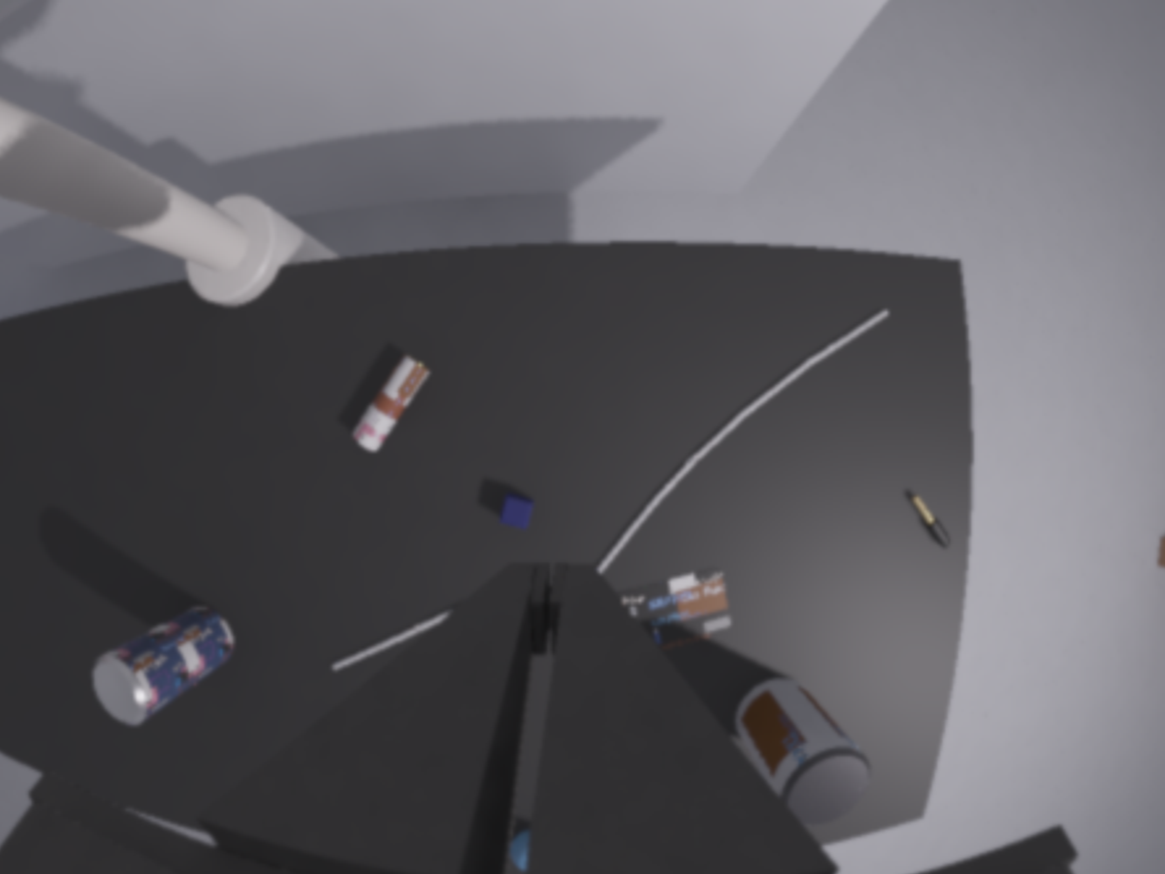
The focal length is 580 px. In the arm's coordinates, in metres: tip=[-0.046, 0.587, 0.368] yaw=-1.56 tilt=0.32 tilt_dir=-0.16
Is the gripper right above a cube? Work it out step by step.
Cube: at (517, 511)
Where the gripper would land: (564, 465)
Offset right in the image ≈ -0.032 m
Offset up in the image ≈ -0.031 m
Image right, in the arm's axes = (cos(yaw), sin(yaw)) = (cos(-1.56), sin(-1.56)) = (0.011, -1.000)
Image up, in the arm's axes = (-sin(yaw), cos(yaw)) = (1.000, 0.011)
Move = offset right · image right + offset up · image up = -0.032 · (0.011, -1.000) + (-0.031) · (1.000, 0.011) = (-0.031, 0.032) m
Target = tip + move = (-0.046, 0.587) + (-0.031, 0.032) = (-0.077, 0.619) m
Length of the move = √((-0.031)² + 0.032²) = 0.045 m
Lined up (within 0.02 m)? 0.045 ≥ 0.02, so no
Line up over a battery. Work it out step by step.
Battery: at (391, 401)
Where the gripper would land: (564, 465)
Offset right in the image ≈ -0.122 m
Offset up in the image ≈ 0.044 m
Image right, in the arm's axes = (cos(yaw), sin(yaw)) = (cos(-1.56), sin(-1.56)) = (0.011, -1.000)
Image up, in the arm's axes = (-sin(yaw), cos(yaw)) = (1.000, 0.011)
Move = offset right · image right + offset up · image up = -0.122 · (0.011, -1.000) + 0.044 · (1.000, 0.011) = (0.043, 0.122) m
Target = tip + move = (-0.046, 0.587) + (0.043, 0.122) = (-0.003, 0.709) m
Length of the move = √(0.043² + 0.122²) = 0.129 m
Lined up before the move (within 0.02 m)? 0.129 ≥ 0.02, so no
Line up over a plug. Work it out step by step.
Plug: at (933, 524)
Where the gripper would land: (564, 465)
Offset right in the image ≈ 0.302 m
Offset up in the image ≈ -0.051 m
Image right, in the arm's axes = (cos(yaw), sin(yaw)) = (cos(-1.56), sin(-1.56)) = (0.011, -1.000)
Image up, in the arm's axes = (-sin(yaw), cos(yaw)) = (1.000, 0.011)
Move = offset right · image right + offset up · image up = 0.302 · (0.011, -1.000) + (-0.051) · (1.000, 0.011) = (-0.048, -0.303) m
Target = tip + move = (-0.046, 0.587) + (-0.048, -0.303) = (-0.094, 0.284) m
Length of the move = √((-0.048)² + (-0.303)²) = 0.307 m
Lined up before the move (within 0.02 m)? 0.307 ≥ 0.02, so no
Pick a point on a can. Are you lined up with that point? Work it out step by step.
Can: at (802, 752)
Where the gripper would land: (564, 465)
Offset right in the image ≈ 0.153 m
Offset up in the image ≈ -0.180 m
Image right, in the arm's axes = (cos(yaw), sin(yaw)) = (cos(-1.56), sin(-1.56)) = (0.011, -1.000)
Image up, in the arm's axes = (-sin(yaw), cos(yaw)) = (1.000, 0.011)
Move = offset right · image right + offset up · image up = 0.153 · (0.011, -1.000) + (-0.180) · (1.000, 0.011) = (-0.178, -0.155) m
Target = tip + move = (-0.046, 0.587) + (-0.178, -0.155) = (-0.224, 0.432) m
Length of the move = √((-0.178)² + (-0.155)²) = 0.236 m
Lined up (within 0.02 m)? 0.236 ≥ 0.02, so no
